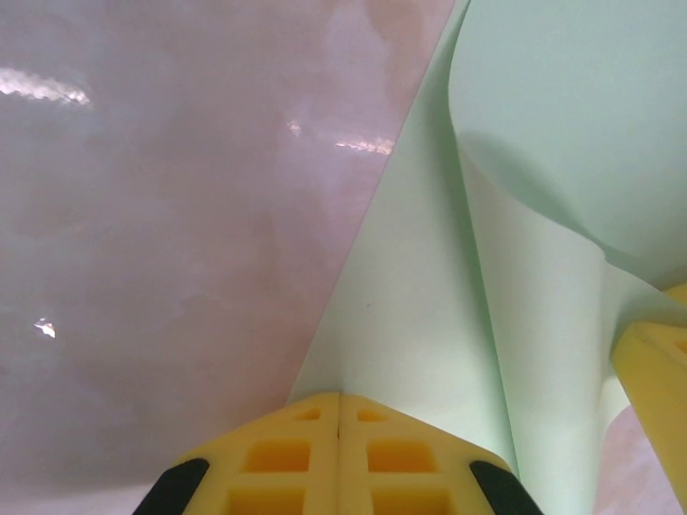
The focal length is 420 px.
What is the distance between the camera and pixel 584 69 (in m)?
0.082

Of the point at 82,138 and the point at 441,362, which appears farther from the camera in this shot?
the point at 441,362

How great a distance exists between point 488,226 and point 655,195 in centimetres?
5.0

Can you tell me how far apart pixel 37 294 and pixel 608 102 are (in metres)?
0.114

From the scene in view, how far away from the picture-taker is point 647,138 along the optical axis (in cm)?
9.3

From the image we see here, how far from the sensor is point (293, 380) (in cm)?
9.0

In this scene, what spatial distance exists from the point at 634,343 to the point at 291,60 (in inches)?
3.35

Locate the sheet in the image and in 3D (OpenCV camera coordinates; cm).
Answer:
(429, 322), at (2.0, 1.3, 9.3)

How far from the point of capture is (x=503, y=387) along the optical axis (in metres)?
0.105

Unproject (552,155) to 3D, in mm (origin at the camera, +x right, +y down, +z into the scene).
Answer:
(45, -22, 87)

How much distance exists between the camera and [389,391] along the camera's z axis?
0.320ft

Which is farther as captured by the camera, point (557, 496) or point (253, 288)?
point (557, 496)

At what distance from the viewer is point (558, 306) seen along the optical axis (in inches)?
3.38

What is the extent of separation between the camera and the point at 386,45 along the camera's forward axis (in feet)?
0.234

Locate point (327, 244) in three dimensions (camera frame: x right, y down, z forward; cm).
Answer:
(-0.2, -0.3, 8.1)

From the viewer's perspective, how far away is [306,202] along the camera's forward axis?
0.253 ft

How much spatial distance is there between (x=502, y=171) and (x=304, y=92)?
0.042 m

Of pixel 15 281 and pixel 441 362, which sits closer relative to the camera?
pixel 15 281
